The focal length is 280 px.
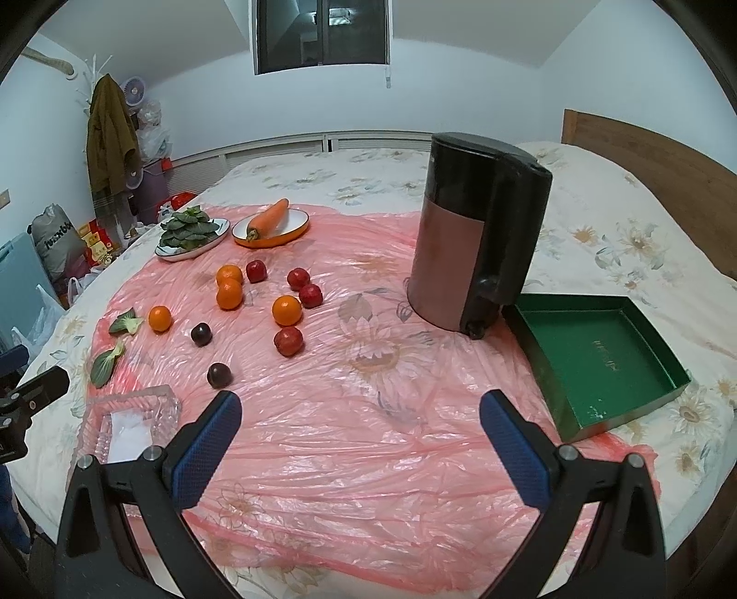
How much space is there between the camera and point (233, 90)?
1.416 metres

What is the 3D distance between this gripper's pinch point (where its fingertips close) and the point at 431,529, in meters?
0.138

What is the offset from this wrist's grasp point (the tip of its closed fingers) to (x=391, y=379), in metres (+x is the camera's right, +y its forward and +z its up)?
(0.031, 0.154, -0.035)

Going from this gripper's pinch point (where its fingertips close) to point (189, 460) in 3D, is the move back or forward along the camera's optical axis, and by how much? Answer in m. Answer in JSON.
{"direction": "back", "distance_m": 0.066}

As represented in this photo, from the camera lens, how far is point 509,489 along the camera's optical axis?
171 mm

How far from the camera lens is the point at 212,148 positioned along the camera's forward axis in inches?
66.25

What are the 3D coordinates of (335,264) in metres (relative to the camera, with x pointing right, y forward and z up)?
(-0.042, 0.459, 0.073)

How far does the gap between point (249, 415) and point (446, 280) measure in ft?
0.873

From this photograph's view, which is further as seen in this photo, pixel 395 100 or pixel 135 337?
pixel 395 100

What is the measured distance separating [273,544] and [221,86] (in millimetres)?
2354

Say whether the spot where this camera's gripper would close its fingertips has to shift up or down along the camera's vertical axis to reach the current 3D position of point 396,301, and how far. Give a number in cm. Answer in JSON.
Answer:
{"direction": "up", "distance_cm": 4.8}

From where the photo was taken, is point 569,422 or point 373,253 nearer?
point 569,422

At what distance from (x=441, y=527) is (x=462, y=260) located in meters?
0.270

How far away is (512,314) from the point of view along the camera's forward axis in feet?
1.106

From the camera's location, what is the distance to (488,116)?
1.542 meters

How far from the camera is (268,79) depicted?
1405 millimetres

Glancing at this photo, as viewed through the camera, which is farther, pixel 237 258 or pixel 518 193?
pixel 237 258

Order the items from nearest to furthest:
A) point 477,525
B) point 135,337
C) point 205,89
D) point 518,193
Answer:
point 477,525
point 518,193
point 135,337
point 205,89

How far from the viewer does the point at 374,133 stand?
1.717 m

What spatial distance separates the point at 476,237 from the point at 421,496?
25.7cm

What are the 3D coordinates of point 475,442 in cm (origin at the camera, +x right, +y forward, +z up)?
(10.0, 21.3, -11.6)

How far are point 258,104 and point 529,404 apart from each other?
7.204 feet

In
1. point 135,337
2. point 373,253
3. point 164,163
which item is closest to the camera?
point 135,337

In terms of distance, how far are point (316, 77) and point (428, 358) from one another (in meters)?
2.017

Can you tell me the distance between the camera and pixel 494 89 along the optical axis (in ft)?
4.574

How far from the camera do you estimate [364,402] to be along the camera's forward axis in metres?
0.260

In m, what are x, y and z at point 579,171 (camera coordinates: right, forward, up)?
(0.755, 0.673, 0.478)
